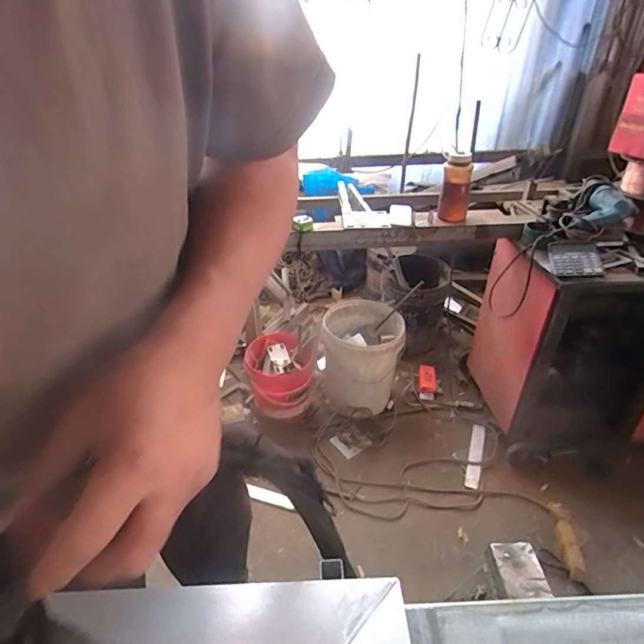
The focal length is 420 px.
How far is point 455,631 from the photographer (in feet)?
1.27

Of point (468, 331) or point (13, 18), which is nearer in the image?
point (13, 18)

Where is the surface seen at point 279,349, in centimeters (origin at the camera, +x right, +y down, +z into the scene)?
(-17.1, 11.3, 171.7)

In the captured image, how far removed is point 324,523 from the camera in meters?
0.50

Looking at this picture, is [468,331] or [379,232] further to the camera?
[468,331]

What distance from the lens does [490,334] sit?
171.4 centimetres

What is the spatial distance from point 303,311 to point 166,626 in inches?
85.09

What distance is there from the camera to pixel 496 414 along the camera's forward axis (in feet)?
5.71

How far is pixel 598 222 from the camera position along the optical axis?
1.47 m

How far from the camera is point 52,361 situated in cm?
25.5

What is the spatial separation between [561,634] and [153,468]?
15.92 inches

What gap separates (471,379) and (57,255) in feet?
6.60

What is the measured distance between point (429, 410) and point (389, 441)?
0.845 ft

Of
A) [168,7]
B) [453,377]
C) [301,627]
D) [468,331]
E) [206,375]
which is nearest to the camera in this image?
[168,7]

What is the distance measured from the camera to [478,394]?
74.92 inches

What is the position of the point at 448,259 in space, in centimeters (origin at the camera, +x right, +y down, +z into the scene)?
(62.5, -30.6, 208.5)

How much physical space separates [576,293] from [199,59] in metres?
1.28

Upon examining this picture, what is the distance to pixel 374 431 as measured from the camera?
5.706ft

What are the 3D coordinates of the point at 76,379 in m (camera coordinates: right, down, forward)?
(-0.162, 0.038, 0.279)

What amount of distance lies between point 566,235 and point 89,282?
5.037 ft

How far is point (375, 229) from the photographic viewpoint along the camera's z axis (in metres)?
1.35

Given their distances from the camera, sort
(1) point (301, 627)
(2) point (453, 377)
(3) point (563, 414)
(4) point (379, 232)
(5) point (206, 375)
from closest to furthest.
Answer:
(5) point (206, 375) < (1) point (301, 627) < (4) point (379, 232) < (3) point (563, 414) < (2) point (453, 377)

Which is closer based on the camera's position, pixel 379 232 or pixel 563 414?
pixel 379 232
